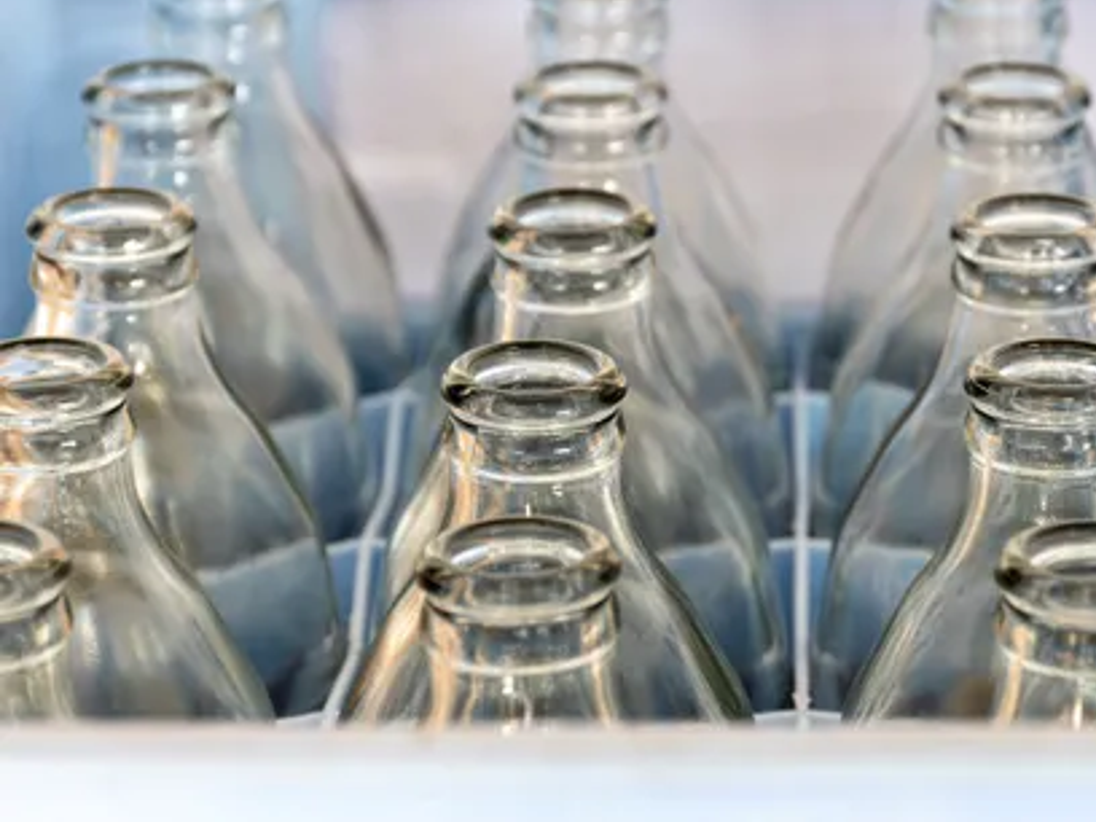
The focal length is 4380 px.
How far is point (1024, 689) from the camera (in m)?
0.63
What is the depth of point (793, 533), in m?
0.83
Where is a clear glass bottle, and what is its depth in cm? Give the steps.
Position in the image: (194, 431)
Endpoints: (76, 194), (323, 699)
Span in pixels = sqrt((323 - 76)**2 + (699 - 194)**2) = 562 px
Actual span ~ 9.7 cm
Depth = focal length * actual span / span in pixels = 4380 * 9.7 / 562 = 75.6 cm
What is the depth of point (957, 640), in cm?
67.3
